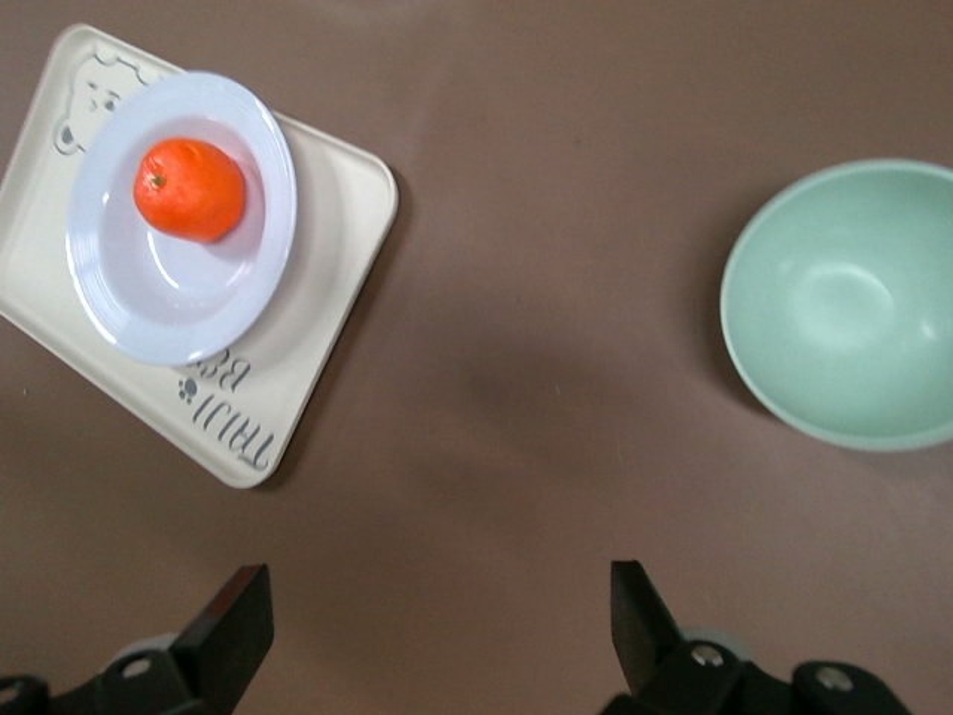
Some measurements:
required lateral move for the tray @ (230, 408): Left
left/right shift for the plate @ (170, 298): 9 in left
the orange in-plane end effector correction: 7 in left, then 6 in up
